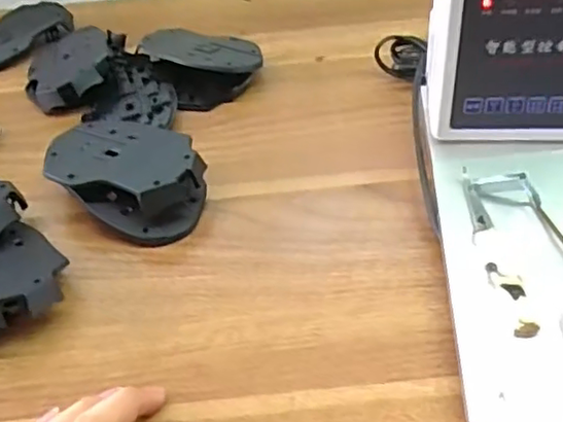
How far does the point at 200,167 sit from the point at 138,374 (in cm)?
14.5

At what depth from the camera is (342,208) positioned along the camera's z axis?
42.9 cm

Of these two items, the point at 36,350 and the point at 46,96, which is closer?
the point at 36,350

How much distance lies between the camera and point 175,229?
424mm

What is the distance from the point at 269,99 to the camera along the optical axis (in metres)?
0.54

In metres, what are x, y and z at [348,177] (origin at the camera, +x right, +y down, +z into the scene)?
(0.046, -0.023, 0.461)

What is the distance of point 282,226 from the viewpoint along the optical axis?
42.0 centimetres

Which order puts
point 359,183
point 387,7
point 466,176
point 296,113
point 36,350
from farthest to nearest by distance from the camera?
1. point 387,7
2. point 296,113
3. point 359,183
4. point 466,176
5. point 36,350

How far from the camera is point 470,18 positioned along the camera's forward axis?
38.2 cm

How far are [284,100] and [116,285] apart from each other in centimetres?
22.4

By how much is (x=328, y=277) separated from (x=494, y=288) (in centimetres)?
9.5

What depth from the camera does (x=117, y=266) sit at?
16.02 inches

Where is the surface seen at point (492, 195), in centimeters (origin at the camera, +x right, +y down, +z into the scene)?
(12.4, -0.9, 39.4)

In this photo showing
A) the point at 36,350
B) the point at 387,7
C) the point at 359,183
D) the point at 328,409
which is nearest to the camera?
the point at 328,409

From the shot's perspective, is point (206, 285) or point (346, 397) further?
point (206, 285)

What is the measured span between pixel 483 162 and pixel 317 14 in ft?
0.98

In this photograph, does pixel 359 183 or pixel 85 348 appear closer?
pixel 85 348

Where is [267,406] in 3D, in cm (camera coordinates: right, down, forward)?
(-0.7, 9.6, 32.6)

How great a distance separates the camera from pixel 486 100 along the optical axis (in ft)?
1.36

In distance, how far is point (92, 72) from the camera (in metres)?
0.54

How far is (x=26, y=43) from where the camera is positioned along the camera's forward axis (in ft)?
2.04

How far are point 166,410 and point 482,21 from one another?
0.903 feet

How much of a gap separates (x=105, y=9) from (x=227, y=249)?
0.38m
